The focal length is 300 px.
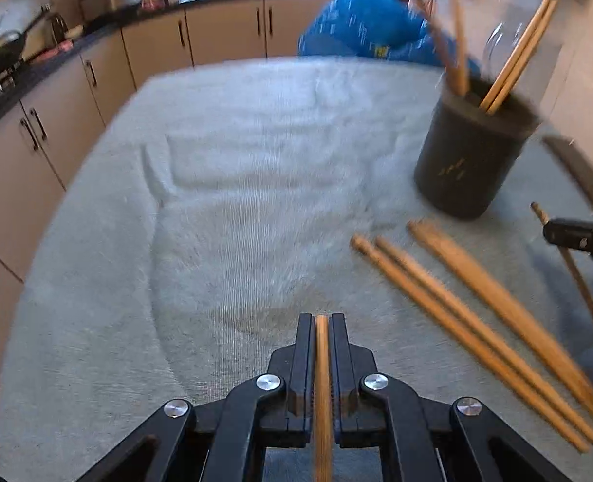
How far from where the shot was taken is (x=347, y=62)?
0.431m

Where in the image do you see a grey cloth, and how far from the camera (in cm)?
(236, 193), 24.0 cm

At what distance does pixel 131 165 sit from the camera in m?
0.273

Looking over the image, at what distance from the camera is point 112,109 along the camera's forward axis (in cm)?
111.9

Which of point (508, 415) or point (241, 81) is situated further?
point (241, 81)

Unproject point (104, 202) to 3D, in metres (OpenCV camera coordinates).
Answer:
(-0.182, -0.036, 0.241)

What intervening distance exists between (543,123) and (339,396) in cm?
55.6

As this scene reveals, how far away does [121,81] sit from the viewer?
1144 millimetres

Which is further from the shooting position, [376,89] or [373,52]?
[373,52]

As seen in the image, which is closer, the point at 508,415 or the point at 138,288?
the point at 508,415

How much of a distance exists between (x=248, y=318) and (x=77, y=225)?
194 mm

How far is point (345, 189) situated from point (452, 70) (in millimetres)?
128

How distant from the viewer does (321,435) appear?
0.345 ft

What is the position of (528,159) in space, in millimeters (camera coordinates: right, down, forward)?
(284, -104, 281)

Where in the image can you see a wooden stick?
[322, 408]

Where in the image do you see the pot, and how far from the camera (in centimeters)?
[470,159], 17.7 centimeters

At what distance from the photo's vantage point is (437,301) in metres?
0.177

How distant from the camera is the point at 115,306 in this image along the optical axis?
0.178m

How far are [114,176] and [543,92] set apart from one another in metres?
0.768

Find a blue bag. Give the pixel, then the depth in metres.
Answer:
(368, 28), 0.603 metres

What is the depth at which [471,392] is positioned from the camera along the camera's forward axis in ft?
0.454
